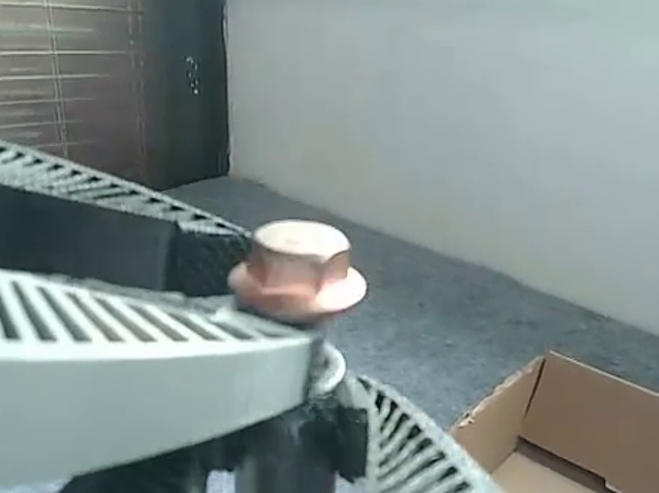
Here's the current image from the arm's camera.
How much distance separates the camera from the black sleeve at x=285, y=469?
[1] 2.5in
[2] 4.4in
[3] 1.4in
[4] 0.8in
-> [2] 4.4in
Please tell me the depth of the surface at x=609, y=113 as seen from the camera.
[1] 18.6in
[2] 54.1in
[3] 31.7in
[4] 92.1in
-> [1] 18.6in
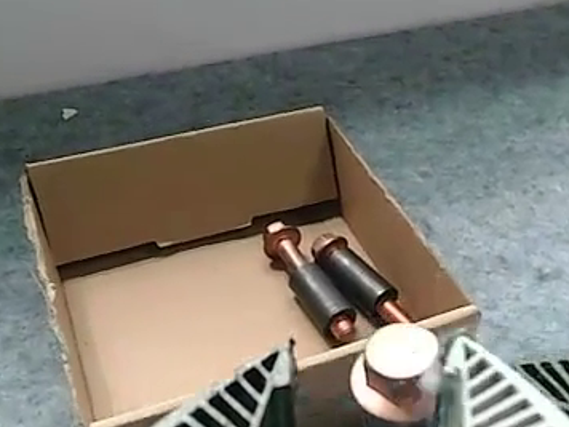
How much distance separates the camera from the surface at x=264, y=48?
[1] 5.2in
[2] 20.9in
[3] 41.9in
[4] 10.4in
-> [2] 20.9in
Please tell me the depth of the surface at x=392, y=226 as seen from the camera.
[1] 27.7in
[2] 13.2in
-> [2] 13.2in
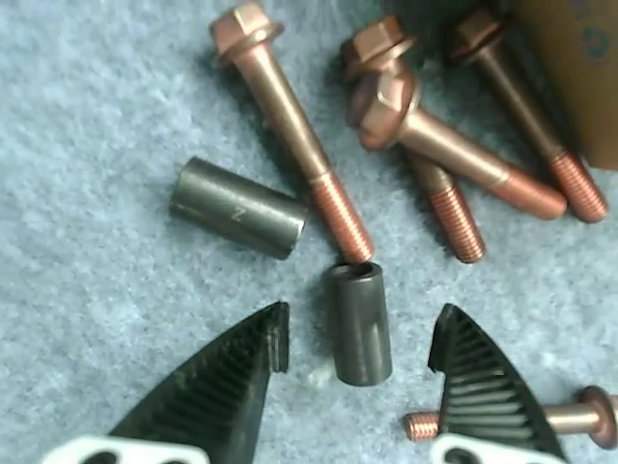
How much distance separates the camera from the dark sleeve at x=359, y=309?
[1] 1.1in
[2] 2.3in
[3] 4.8in
[4] 10.0in
-> [3] 4.8in
Please tell me the depth of the surface at x=433, y=218 as seen from the camera.
[1] 5.3in
[2] 8.5in
[3] 3.3in
-> [1] 5.3in
